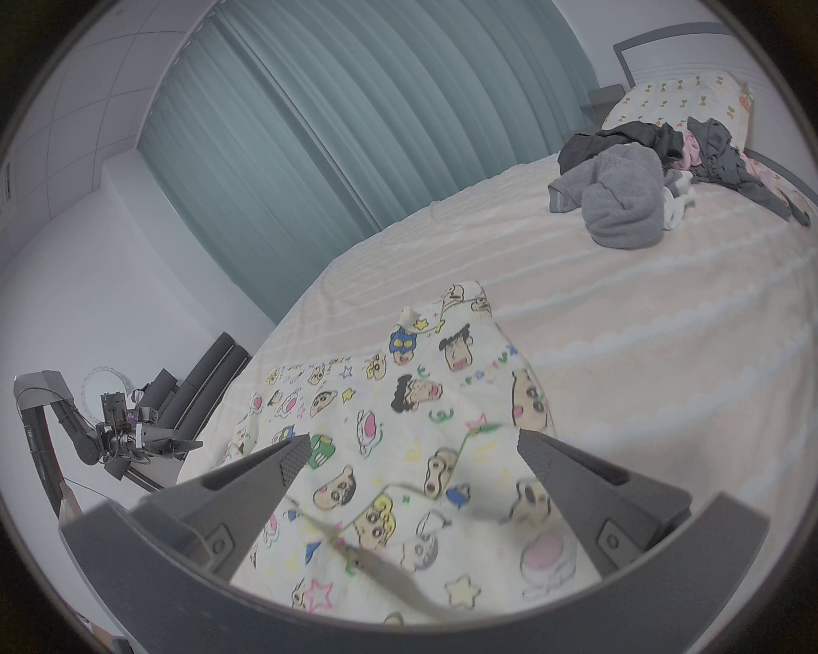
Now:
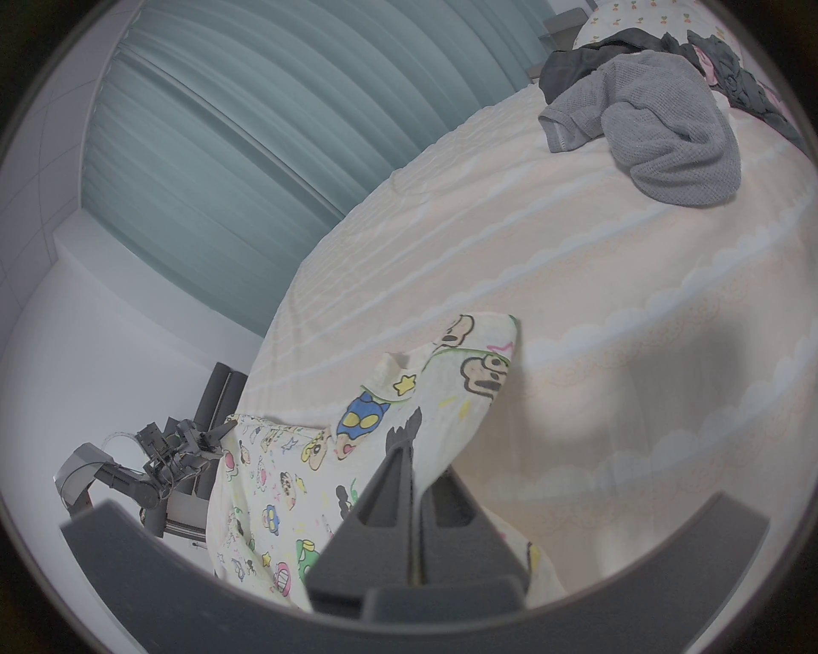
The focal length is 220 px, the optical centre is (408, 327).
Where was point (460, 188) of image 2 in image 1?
[484, 226]
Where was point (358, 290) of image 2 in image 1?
[396, 281]
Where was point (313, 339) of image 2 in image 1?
[349, 311]
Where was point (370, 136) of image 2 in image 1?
[419, 167]
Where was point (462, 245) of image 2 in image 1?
[478, 260]
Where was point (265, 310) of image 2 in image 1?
[283, 296]
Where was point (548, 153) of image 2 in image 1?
[548, 212]
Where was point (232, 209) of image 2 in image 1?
[282, 196]
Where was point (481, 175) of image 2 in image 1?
[500, 219]
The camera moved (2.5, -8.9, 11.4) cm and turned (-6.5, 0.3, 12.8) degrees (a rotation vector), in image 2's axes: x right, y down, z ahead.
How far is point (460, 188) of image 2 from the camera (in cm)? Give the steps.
Match in image 1: (484, 226)
Lens distortion: too large to triangulate
Estimated depth ≈ 31.4 cm
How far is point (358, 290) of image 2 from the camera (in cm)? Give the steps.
Match in image 1: (396, 281)
Lens distortion: small
Corrected for the turn = (396, 281) rotated by (6.5, -0.3, -12.8) degrees = (381, 258)
Disparity in y = 258 − 290 = -32 px
Pixels from centre = 258 − 327 = -69 px
Depth = (focal length × move down − pixels from centre × move ahead) ÷ disparity = (220 × (-8.9) − (-69) × 11.4) ÷ (-32) = (-1958 − (-786.6)) ÷ (-32) = -1171.4 ÷ (-32) = 36.6 cm
